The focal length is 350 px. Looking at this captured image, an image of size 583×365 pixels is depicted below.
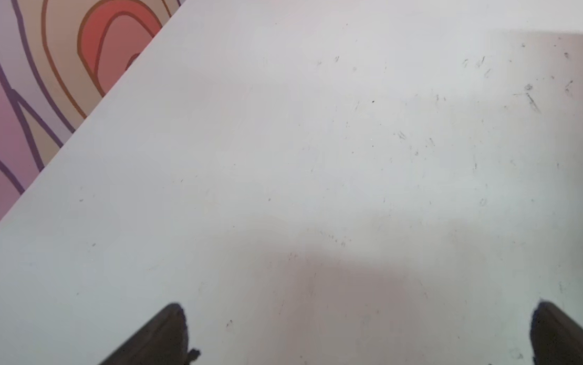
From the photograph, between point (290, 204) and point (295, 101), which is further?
point (295, 101)

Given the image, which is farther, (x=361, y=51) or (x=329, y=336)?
(x=361, y=51)

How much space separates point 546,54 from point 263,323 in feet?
0.782

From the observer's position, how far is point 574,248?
15.2cm

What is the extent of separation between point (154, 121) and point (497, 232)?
0.759 ft

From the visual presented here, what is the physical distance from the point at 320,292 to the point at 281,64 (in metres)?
0.164

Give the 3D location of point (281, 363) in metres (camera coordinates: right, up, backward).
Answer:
(-0.002, -0.071, -0.169)

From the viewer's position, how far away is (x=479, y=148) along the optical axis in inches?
7.51

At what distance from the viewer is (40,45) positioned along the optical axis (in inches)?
11.95

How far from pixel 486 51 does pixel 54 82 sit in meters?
0.341

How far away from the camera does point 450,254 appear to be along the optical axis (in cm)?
16.8

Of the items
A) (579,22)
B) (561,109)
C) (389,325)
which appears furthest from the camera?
(579,22)

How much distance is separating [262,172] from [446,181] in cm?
10.8

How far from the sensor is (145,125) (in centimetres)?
26.9

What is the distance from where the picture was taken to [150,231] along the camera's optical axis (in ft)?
0.729

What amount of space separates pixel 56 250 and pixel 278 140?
132 millimetres

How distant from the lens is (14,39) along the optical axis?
28.8cm

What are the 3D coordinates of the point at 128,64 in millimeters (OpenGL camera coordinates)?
(-157, 112, -376)

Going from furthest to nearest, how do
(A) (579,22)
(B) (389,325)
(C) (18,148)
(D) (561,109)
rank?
(C) (18,148) → (A) (579,22) → (D) (561,109) → (B) (389,325)

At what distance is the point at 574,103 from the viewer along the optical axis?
0.187 meters

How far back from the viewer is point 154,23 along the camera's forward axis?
15.45 inches

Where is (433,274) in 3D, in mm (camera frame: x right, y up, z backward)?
(68, -41, -166)

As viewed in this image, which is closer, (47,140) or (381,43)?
(381,43)
